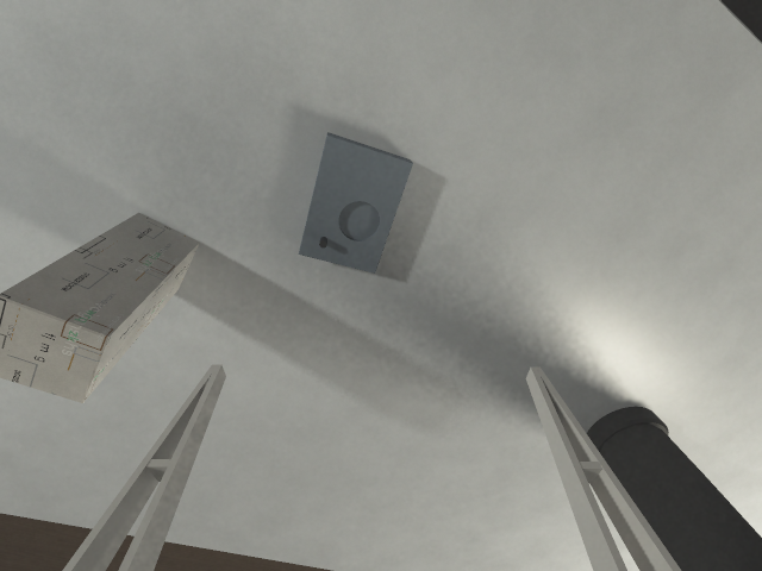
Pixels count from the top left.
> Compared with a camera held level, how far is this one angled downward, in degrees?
Roughly 62 degrees
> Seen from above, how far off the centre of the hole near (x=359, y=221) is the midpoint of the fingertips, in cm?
Roughly 0.9 cm
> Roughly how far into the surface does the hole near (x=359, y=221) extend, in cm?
Roughly 0.4 cm
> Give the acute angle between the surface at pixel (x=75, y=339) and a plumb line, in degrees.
Roughly 90 degrees
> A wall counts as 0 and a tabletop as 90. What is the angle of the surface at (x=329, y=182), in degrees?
Roughly 90 degrees
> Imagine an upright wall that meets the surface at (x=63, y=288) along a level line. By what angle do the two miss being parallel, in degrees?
Roughly 0 degrees
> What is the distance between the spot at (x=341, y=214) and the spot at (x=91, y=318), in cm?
Roughly 16.1 cm
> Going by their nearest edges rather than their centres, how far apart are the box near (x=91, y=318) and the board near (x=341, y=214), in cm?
Roughly 7.6 cm
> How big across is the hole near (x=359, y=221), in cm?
Roughly 3.1 cm
